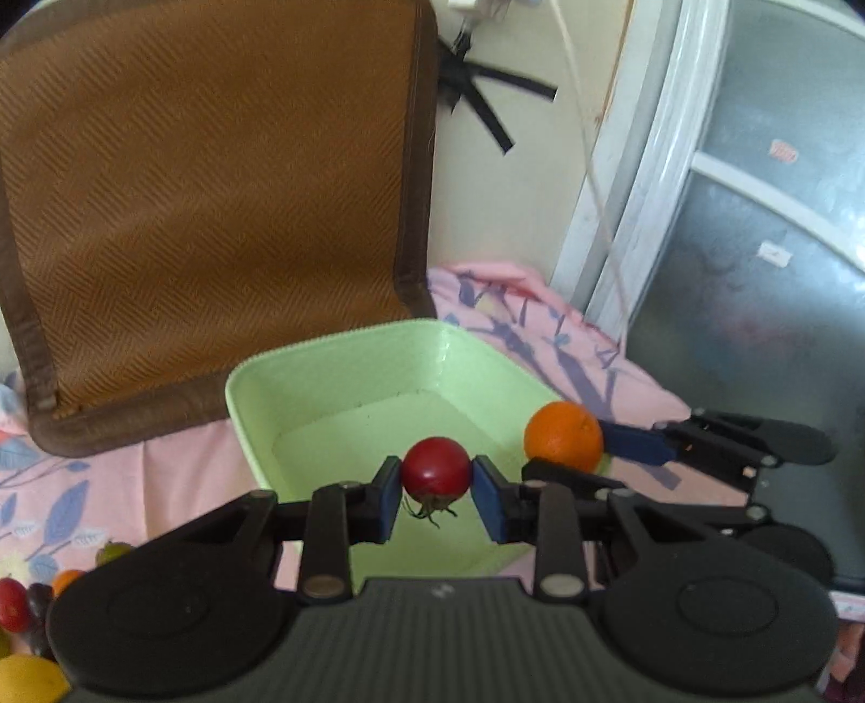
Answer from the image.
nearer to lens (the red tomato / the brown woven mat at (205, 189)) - The red tomato.
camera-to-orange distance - 18.3 centimetres.
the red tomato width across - 2.6 centimetres.
